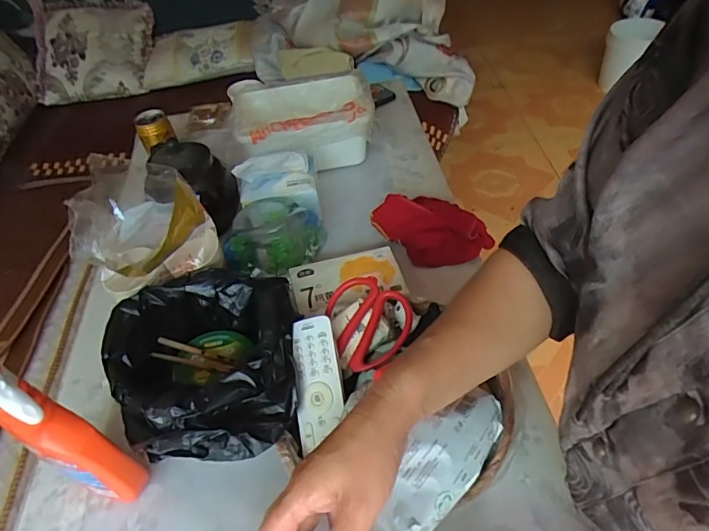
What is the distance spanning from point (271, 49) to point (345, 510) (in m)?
1.786

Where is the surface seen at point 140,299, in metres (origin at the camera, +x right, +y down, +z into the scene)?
(-0.243, 0.039, 0.534)

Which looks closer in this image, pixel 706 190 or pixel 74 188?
pixel 706 190

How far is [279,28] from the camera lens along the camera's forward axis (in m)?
1.894

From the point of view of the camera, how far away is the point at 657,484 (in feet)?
0.816

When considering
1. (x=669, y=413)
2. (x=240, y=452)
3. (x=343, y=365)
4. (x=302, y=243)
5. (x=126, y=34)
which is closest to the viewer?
(x=669, y=413)

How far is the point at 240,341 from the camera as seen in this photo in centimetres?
58.0

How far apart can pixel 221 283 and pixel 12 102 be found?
1.474 m

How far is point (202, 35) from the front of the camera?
172.4 cm

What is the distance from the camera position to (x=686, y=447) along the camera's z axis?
9.18 inches

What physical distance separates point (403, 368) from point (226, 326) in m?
0.314

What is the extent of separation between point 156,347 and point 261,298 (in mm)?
149

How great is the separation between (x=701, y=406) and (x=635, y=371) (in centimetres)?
3.4

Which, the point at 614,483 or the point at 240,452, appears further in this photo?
the point at 240,452

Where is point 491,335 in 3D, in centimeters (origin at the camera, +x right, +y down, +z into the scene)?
(10.5, 5.4, 36.9)

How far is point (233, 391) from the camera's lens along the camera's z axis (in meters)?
0.445

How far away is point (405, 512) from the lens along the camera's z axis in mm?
391

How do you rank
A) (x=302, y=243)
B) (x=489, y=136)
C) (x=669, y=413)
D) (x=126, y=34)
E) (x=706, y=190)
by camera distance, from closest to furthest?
1. (x=706, y=190)
2. (x=669, y=413)
3. (x=302, y=243)
4. (x=126, y=34)
5. (x=489, y=136)

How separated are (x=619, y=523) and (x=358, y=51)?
1688 millimetres

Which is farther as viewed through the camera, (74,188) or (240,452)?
(74,188)

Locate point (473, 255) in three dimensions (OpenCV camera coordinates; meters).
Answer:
(0.173, -0.015, 0.696)

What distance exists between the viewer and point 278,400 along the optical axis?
46.3 cm

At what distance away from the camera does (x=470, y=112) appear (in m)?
2.386
